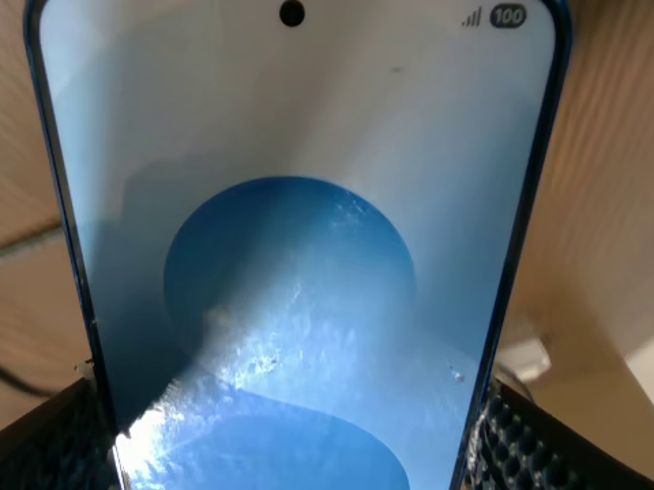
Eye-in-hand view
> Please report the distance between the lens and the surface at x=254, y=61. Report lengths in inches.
2.4 inches, roughly.
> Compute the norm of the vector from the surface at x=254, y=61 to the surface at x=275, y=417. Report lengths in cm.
Roughly 6.4 centimeters.
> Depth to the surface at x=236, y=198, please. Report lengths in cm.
Approximately 6.7 centimeters.
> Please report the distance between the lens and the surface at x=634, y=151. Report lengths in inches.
About 8.3 inches.
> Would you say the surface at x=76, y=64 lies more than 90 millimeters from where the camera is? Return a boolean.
false
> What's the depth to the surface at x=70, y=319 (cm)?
21.0 centimeters, roughly.
